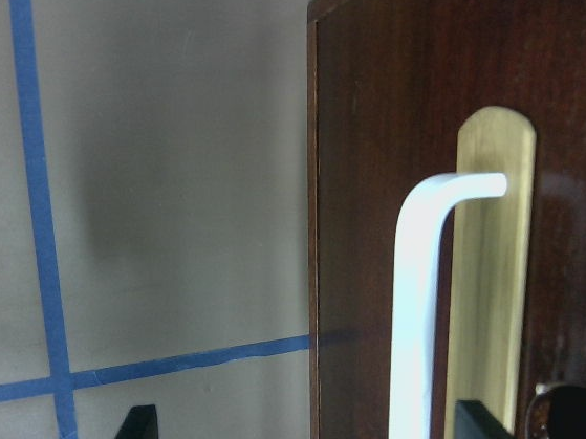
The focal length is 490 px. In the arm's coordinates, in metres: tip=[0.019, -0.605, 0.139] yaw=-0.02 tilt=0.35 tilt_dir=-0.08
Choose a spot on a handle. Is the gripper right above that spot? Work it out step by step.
Handle: pixel (433, 198)
Going straight down, the gripper lands at: (204, 306)
Gap right in the picture ≈ 0.035 m
Gap up in the picture ≈ 0.070 m
Picture right, in the arm's axes = (cos(yaw), sin(yaw)) = (cos(-0.02), sin(-0.02)) = (1.000, -0.020)
Picture up, in the arm's axes = (-sin(yaw), cos(yaw)) = (0.020, 1.000)
Move = gap right × picture right + gap up × picture up = 0.035 × (1.000, -0.020) + 0.070 × (0.020, 1.000) = (0.036, 0.069) m
New position = tip + move = (0.019, -0.605) + (0.036, 0.069) = (0.055, -0.536) m
Length of the move = √(0.036² + 0.069²) = 0.078 m
Lined up (within 0.02 m)? 0.078 ≥ 0.02, so no
